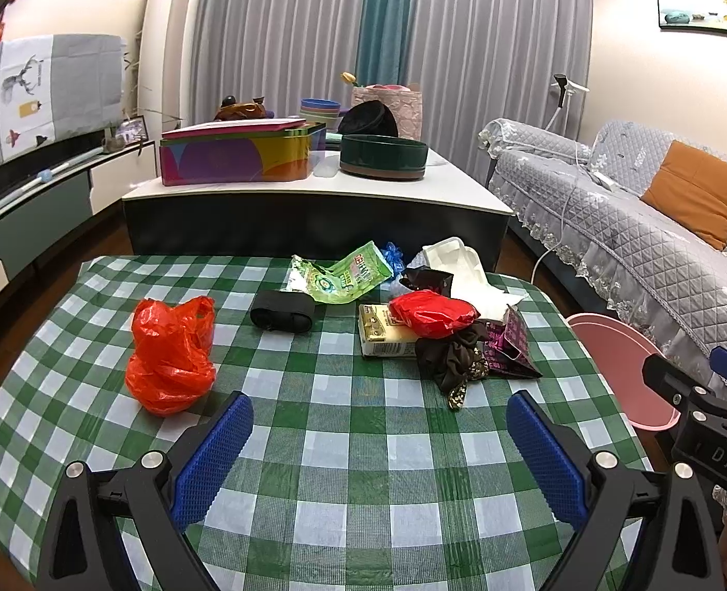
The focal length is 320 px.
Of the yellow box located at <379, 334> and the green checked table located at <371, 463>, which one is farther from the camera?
the yellow box
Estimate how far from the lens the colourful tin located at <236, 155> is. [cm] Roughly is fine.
39 cm
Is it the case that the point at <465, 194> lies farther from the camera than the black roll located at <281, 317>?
yes
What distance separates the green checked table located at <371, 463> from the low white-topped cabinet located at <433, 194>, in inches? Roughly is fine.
14 in
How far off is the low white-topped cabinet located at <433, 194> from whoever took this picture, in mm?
419 mm
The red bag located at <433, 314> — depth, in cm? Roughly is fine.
25 cm
